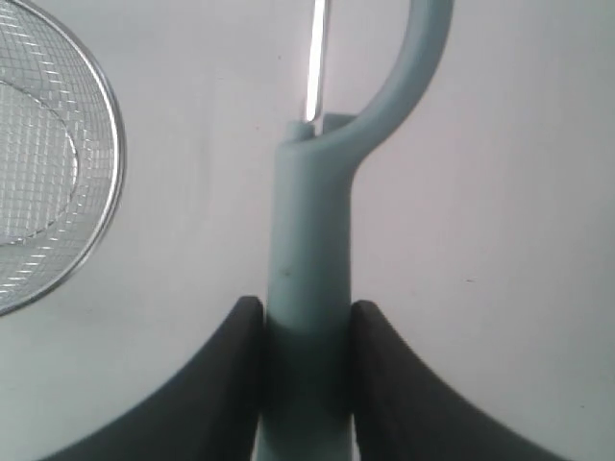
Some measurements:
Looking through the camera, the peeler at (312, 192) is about 0.104m away.
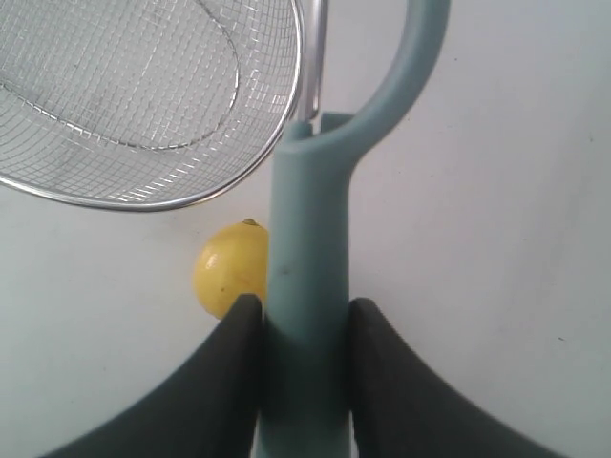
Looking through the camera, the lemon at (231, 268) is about 0.291m away.
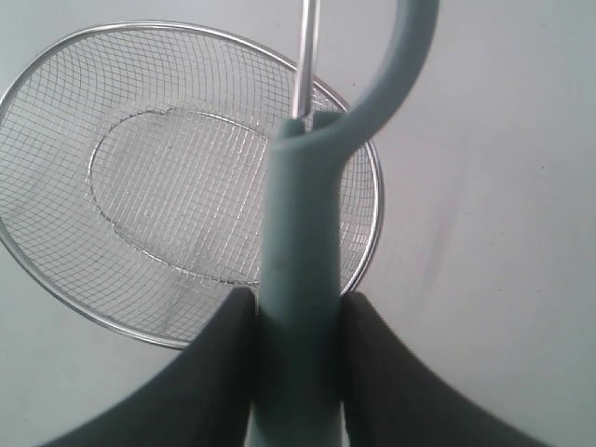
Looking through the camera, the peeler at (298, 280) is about 0.101m away.
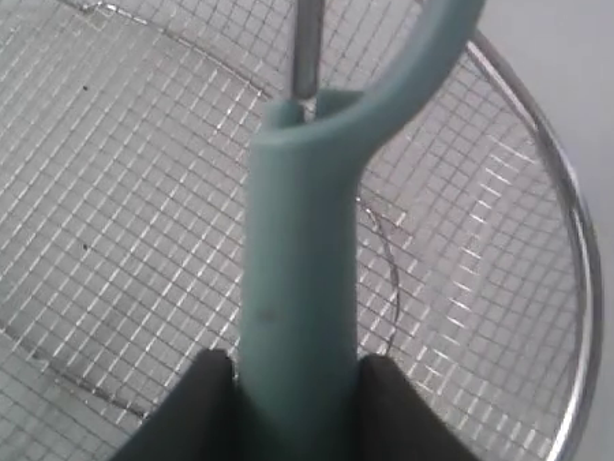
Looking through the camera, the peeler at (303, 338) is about 0.102m away.
